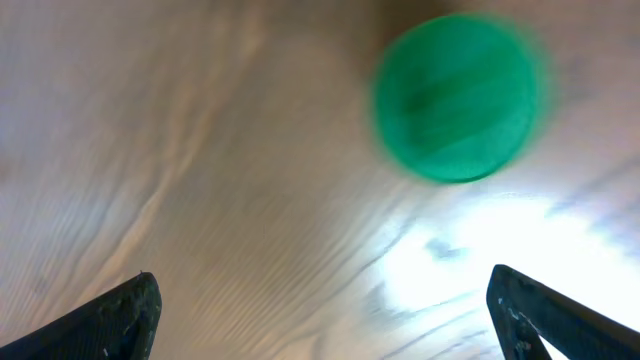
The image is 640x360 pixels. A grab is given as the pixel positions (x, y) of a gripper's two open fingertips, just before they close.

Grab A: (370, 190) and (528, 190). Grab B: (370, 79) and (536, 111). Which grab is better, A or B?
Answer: B

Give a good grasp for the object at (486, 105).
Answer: [[391, 157], [518, 28]]

